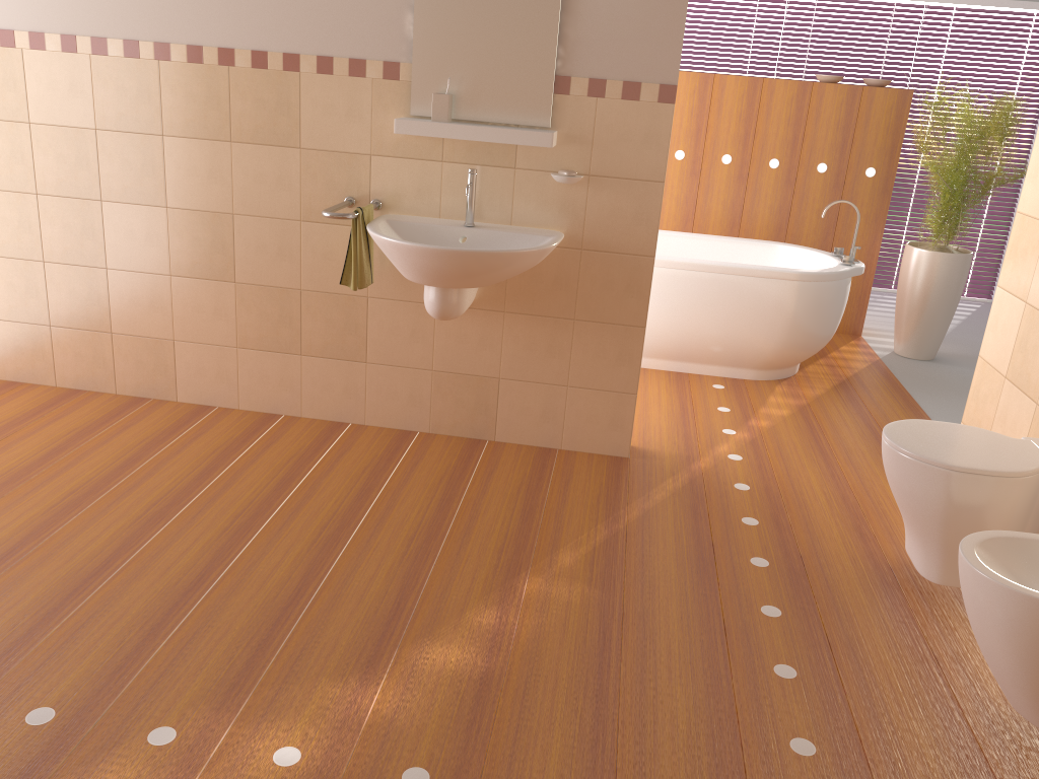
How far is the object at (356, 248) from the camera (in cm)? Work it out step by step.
Edges: (371, 203), (354, 291)
Physical span ~ 31.9 cm
Apparent span = sqrt((371 - 354)**2 + (291 - 203)**2) = 90 px
Focal length ~ 900 px
Depth = focal length * physical span / apparent span = 900 * 31.9 / 90 = 319.0 cm
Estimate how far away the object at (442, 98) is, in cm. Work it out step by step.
Edges: (448, 77), (445, 122)
Physical span ~ 15.5 cm
Apparent span = sqrt((448 - 445)**2 + (122 - 77)**2) = 45 px
Depth = focal length * physical span / apparent span = 900 * 15.5 / 45 = 310.0 cm
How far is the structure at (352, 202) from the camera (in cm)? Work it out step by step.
Edges: (322, 214), (382, 202)
Physical span ~ 21.6 cm
Apparent span = sqrt((382 - 322)**2 + (214 - 202)**2) = 61 px
Depth = focal length * physical span / apparent span = 900 * 21.6 / 61 = 318.7 cm
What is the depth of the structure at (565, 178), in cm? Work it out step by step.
Edges: (551, 177), (582, 177)
Physical span ~ 10.9 cm
Apparent span = 582 - 551 = 31 px
Depth = focal length * physical span / apparent span = 900 * 10.9 / 31 = 316.5 cm
